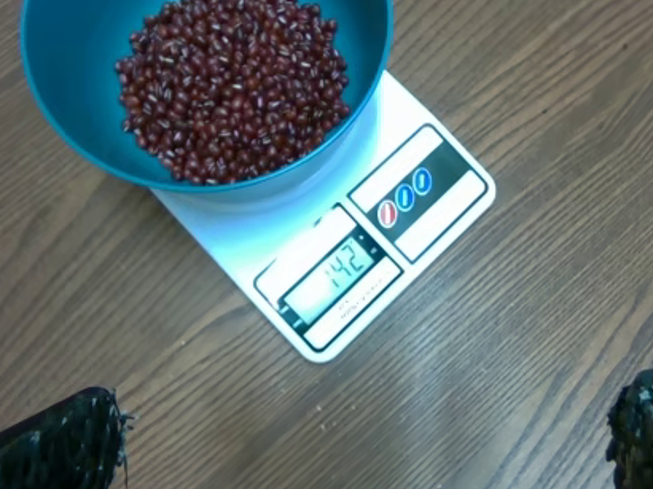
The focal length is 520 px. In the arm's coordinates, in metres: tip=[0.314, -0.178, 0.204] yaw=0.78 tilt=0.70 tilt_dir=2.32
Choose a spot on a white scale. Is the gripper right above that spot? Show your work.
White scale: pixel (327, 247)
Spot straight below the gripper: (362, 380)
Gap right in the picture: about -0.021 m
Gap up in the picture: about 0.074 m
Picture right, in the arm's axes = (cos(yaw), sin(yaw)) = (cos(0.78), sin(0.78)) = (0.711, 0.703)
Picture up, in the arm's axes = (-sin(yaw), cos(yaw)) = (-0.703, 0.711)
Move = gap right * picture right + gap up * picture up = -0.021 * (0.711, 0.703) + 0.074 * (-0.703, 0.711) = (-0.067, 0.038) m
Goal = tip + move = (0.314, -0.178) + (-0.067, 0.038) = (0.247, -0.140) m
Distance to move = sqrt((-0.067)^2 + 0.038^2) = 0.077 m
Lined up (within 0.02 m)? 0.077 >= 0.02, so no
